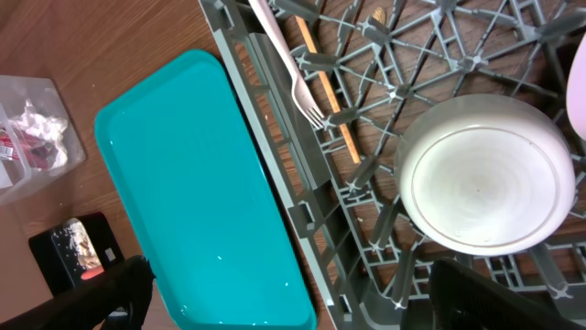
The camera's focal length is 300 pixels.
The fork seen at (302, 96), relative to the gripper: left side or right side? right
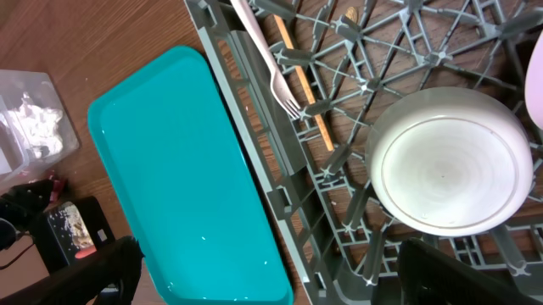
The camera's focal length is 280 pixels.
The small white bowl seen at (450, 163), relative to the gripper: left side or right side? right
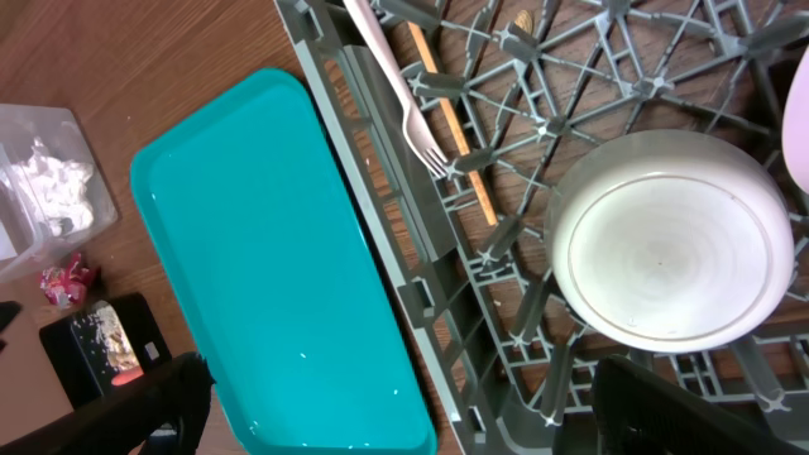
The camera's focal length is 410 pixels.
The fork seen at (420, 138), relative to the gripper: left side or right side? right
